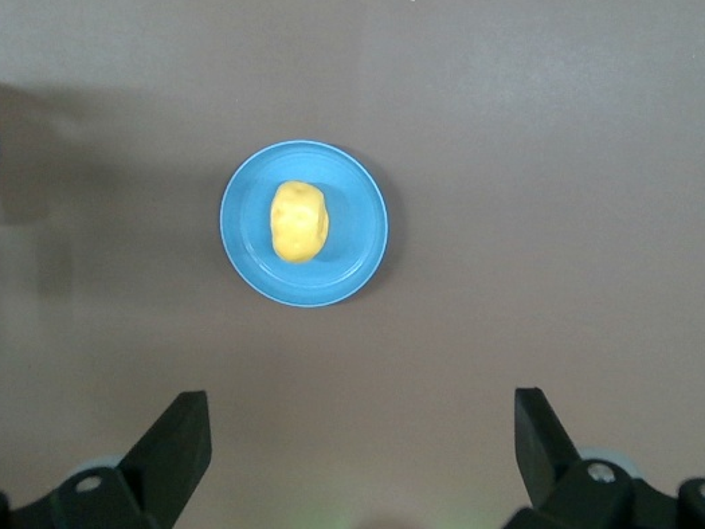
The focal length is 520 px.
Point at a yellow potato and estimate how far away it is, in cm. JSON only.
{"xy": [300, 214], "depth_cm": 56.1}
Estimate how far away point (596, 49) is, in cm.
56.7
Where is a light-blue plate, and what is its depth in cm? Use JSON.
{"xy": [320, 281], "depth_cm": 62.8}
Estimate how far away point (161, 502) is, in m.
0.118
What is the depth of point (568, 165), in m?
0.591
